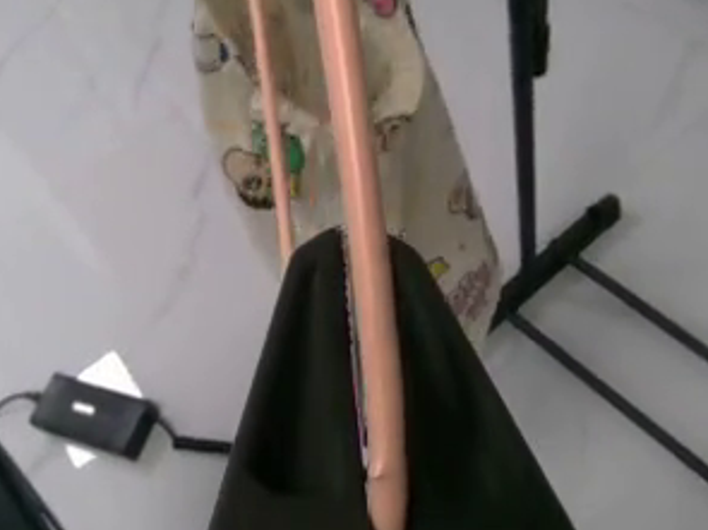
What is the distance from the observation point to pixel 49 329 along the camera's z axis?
1.387m

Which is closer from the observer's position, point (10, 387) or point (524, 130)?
point (524, 130)

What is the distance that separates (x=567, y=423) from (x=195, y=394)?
22.97 inches

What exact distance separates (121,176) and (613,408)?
1.034 metres

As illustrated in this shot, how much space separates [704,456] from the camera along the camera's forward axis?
3.592 feet

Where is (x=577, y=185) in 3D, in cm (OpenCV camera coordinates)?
(37.6, -13.5, 137.2)

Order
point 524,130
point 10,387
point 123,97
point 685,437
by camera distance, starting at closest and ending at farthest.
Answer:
point 524,130, point 685,437, point 10,387, point 123,97

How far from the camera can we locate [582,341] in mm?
1218

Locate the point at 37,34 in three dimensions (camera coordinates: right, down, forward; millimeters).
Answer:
(-791, -573, 1869)

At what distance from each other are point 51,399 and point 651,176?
1075 millimetres

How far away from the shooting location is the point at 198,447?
47.59 inches

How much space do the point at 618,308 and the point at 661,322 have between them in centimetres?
6.6

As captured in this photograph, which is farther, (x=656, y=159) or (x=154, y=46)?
(x=154, y=46)

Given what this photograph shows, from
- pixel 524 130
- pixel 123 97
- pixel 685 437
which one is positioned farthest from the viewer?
pixel 123 97

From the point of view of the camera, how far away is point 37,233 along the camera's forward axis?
1.520 m

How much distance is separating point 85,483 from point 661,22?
4.373ft

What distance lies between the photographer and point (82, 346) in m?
1.356

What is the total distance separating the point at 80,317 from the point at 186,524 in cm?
45.5

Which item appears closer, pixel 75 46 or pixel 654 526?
pixel 654 526

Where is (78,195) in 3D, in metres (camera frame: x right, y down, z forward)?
(-0.575, -0.144, 1.564)

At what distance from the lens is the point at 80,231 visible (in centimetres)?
150.9

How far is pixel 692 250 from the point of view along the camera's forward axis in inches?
49.82

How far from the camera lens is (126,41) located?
179.6 cm
